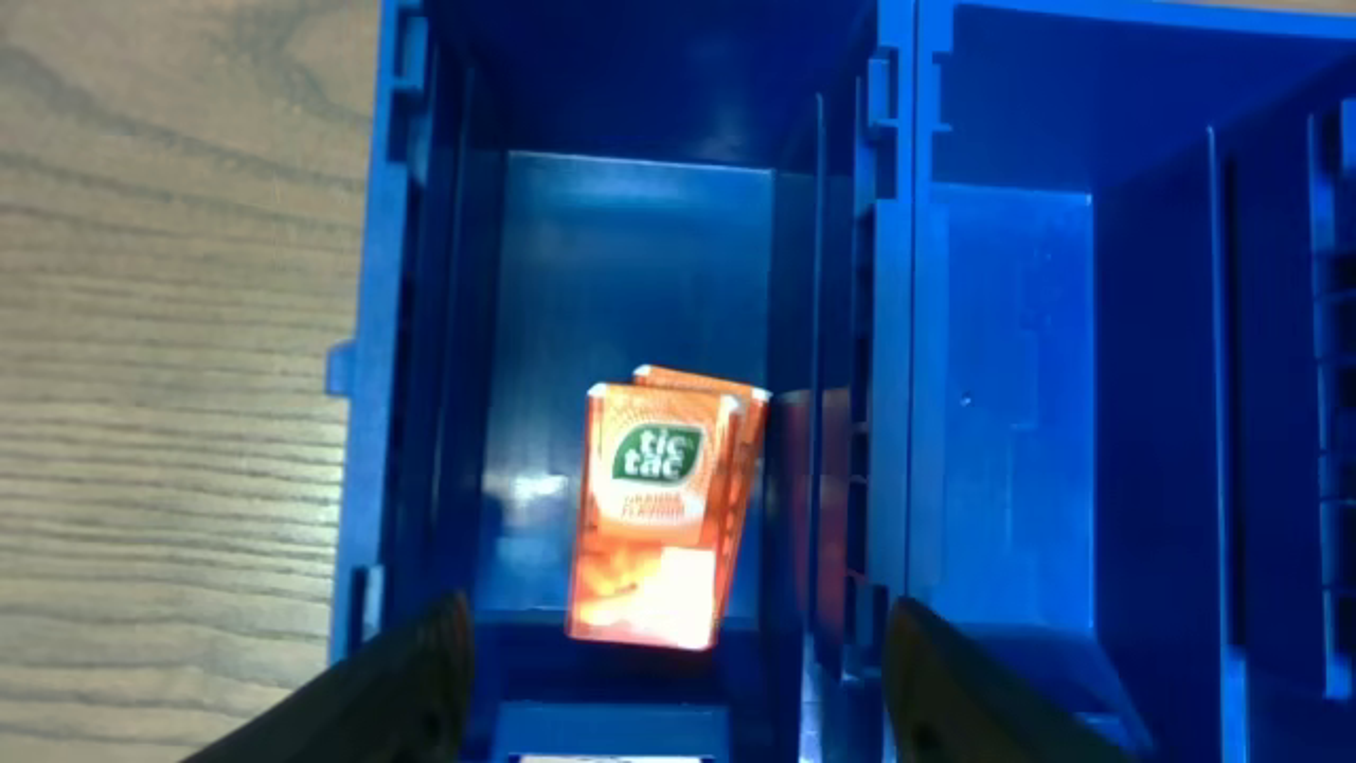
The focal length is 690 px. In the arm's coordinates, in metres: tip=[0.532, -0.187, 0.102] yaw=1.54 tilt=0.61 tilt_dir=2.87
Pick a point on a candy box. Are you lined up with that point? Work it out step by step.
Candy box: at (662, 509)
Going straight down, the gripper lands at: (639, 574)
Offset right in the image: about 0.005 m
Offset up in the image: about 0.014 m
Image right, in the arm's axes = (cos(yaw), sin(yaw)) = (cos(1.54), sin(1.54)) = (0.031, 1.000)
Image up, in the arm's axes = (-sin(yaw), cos(yaw)) = (-1.000, 0.031)
Move = offset right * image right + offset up * image up = 0.005 * (0.031, 1.000) + 0.014 * (-1.000, 0.031) = (-0.014, 0.005) m
New position = tip + move = (0.532, -0.187) + (-0.014, 0.005) = (0.518, -0.182) m
Length of the move = sqrt((-0.014)^2 + 0.005^2) = 0.015 m
Lined up (within 0.02 m)? 0.015 < 0.02, so yes
